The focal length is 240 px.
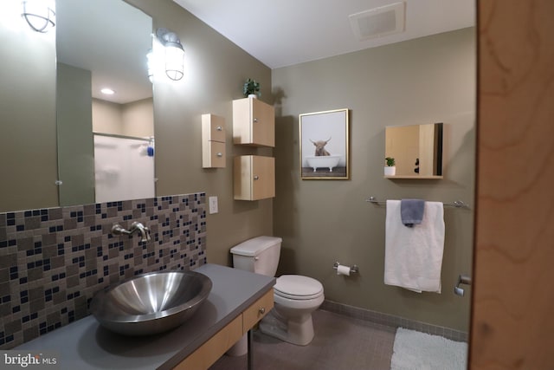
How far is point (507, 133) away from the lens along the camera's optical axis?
33 centimetres

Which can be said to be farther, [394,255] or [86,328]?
[394,255]

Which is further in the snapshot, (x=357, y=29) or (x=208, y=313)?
(x=357, y=29)

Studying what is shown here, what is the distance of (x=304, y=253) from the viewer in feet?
8.46

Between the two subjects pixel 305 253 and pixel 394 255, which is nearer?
pixel 394 255

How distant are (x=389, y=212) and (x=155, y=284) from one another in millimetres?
1835

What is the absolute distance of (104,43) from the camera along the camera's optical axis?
4.13 feet

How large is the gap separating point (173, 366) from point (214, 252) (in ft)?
3.49

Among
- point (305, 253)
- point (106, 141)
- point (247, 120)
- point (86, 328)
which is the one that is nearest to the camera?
point (86, 328)

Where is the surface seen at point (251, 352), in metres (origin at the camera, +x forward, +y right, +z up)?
(1.43, -0.15, -0.98)

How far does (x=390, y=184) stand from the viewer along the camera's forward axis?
85.9 inches

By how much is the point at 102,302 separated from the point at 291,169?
195 centimetres

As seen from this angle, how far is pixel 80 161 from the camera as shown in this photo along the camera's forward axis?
1.15 metres

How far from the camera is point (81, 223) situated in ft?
3.70

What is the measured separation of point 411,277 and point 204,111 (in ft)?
7.01

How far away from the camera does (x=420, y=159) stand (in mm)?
2002

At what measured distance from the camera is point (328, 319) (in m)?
2.35

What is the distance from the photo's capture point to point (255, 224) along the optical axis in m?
2.43

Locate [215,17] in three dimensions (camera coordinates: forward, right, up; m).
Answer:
(1.77, -0.45, 1.21)

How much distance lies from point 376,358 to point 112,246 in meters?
1.97

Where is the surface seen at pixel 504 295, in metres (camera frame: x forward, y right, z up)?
(0.35, 0.32, -0.16)

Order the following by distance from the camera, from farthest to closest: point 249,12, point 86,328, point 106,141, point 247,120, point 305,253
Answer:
point 305,253 → point 247,120 → point 249,12 → point 106,141 → point 86,328

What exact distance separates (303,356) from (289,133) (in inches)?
79.6
